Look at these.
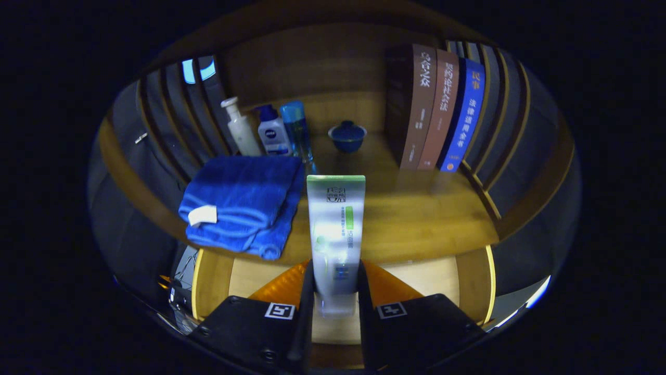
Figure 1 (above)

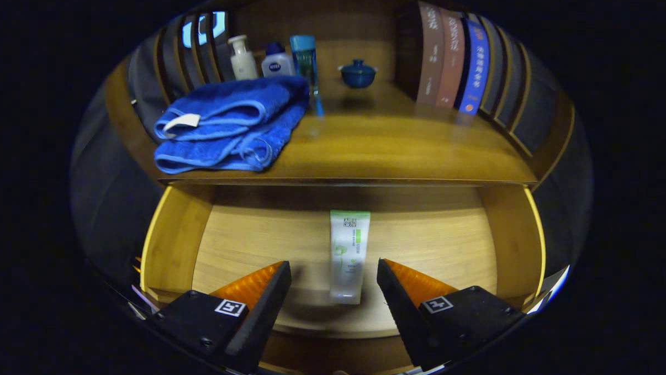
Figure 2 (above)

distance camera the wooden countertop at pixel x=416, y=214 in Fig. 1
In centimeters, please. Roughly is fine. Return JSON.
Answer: {"result_cm": 24}
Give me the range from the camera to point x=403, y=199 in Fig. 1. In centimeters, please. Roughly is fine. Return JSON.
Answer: {"result_cm": 26}
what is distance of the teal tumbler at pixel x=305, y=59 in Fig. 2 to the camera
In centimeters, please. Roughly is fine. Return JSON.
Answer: {"result_cm": 22}
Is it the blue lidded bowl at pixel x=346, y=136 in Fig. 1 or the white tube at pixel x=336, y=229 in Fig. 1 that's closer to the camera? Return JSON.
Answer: {"result": "white tube"}
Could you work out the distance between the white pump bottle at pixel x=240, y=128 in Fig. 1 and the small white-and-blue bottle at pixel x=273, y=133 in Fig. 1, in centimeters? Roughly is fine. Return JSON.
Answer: {"result_cm": 7}
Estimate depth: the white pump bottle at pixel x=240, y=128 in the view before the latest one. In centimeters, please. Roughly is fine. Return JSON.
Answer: {"result_cm": 27}
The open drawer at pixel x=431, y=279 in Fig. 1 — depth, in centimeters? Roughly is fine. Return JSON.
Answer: {"result_cm": 26}
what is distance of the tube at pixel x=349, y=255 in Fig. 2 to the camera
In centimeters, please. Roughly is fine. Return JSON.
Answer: {"result_cm": 22}
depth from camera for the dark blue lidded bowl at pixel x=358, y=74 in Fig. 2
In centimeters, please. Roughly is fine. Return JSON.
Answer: {"result_cm": 26}
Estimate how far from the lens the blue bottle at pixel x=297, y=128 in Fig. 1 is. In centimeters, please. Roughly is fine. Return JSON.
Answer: {"result_cm": 27}
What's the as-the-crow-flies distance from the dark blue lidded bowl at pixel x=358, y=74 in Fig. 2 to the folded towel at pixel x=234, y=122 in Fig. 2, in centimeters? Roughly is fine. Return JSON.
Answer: {"result_cm": 24}
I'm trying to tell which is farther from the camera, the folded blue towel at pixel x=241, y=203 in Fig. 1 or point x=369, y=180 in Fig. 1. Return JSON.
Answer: {"result": "point x=369, y=180 in Fig. 1"}
